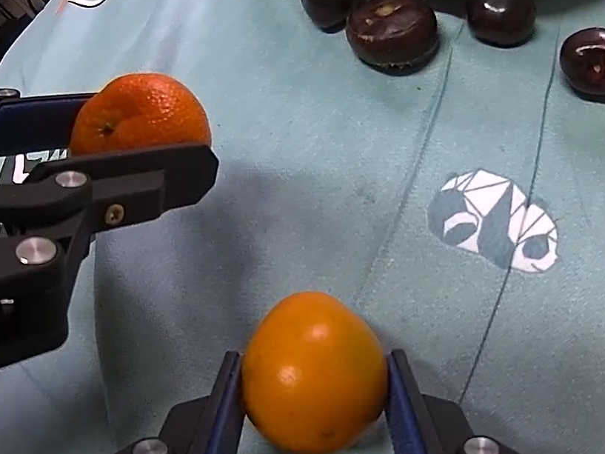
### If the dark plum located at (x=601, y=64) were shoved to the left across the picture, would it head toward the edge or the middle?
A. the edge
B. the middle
B

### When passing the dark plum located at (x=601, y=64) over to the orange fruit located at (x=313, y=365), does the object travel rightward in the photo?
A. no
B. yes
A

